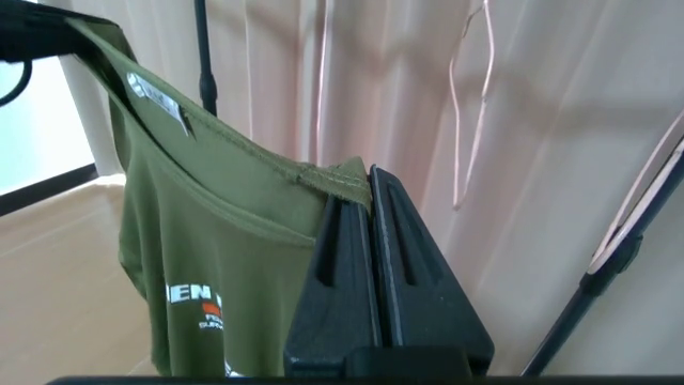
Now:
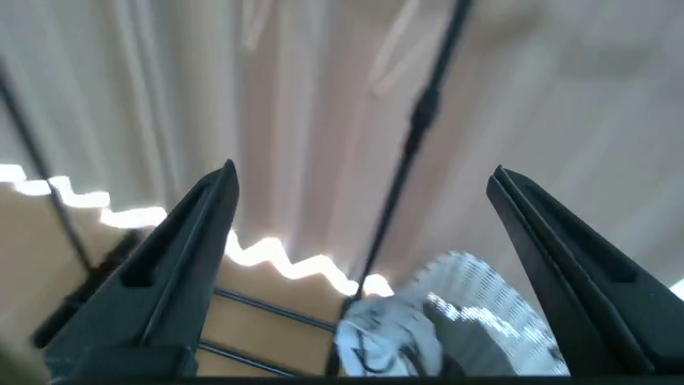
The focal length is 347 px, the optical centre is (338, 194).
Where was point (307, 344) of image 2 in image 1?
out of view
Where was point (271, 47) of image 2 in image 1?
[429, 151]
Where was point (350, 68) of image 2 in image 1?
[506, 177]
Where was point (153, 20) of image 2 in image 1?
[329, 123]
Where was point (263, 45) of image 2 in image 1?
[421, 149]
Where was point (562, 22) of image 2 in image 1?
out of view
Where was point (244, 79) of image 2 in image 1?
[397, 176]
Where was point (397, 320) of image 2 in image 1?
out of view
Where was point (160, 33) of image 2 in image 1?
[333, 133]
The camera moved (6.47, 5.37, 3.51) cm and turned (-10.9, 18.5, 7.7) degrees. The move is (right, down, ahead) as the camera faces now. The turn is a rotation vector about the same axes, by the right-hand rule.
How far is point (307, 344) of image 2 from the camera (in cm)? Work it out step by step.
Same point in image 1: out of view, so can't triangulate
Depth by eye ~ 92.6 cm
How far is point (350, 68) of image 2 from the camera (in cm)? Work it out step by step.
Same point in image 1: (506, 177)
Lens distortion: small
Corrected for the turn = (506, 177) rotated by (10.9, -18.5, -7.7) degrees = (378, 100)
Parallax in y = 100 - 68 = 32 px
Pixels from centre = 100 - 194 = -94 px
Depth = (focal length * move down - pixels from centre * move ahead) / parallax = (347 * 5.37 - (-94) * 3.51) / 32 = (1863.39 - (-329.94)) / 32 = 2193.33 / 32 = 68.5 cm
